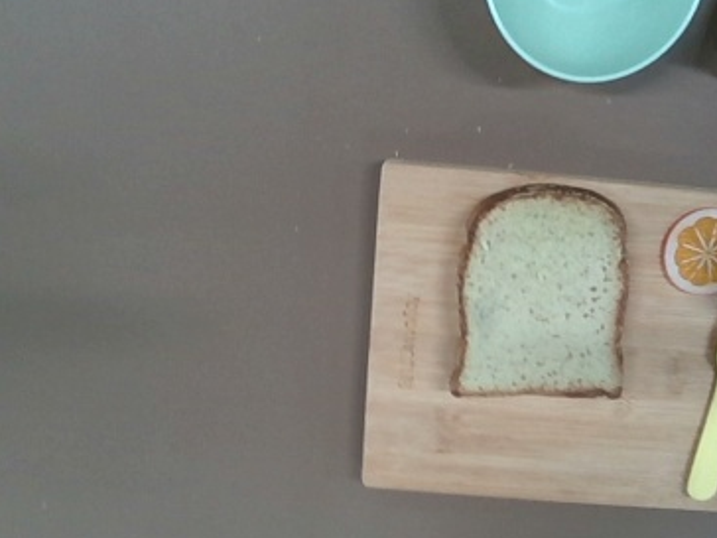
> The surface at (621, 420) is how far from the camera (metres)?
The camera is 0.521 metres from the surface at (621, 420).
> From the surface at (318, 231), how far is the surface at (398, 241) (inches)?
I get 2.2 inches.
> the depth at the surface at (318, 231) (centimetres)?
I'd say 51.2 centimetres.
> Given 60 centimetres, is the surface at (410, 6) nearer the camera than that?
Yes.
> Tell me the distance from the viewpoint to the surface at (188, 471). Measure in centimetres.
57.8 centimetres, roughly.
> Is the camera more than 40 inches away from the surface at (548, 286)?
No.
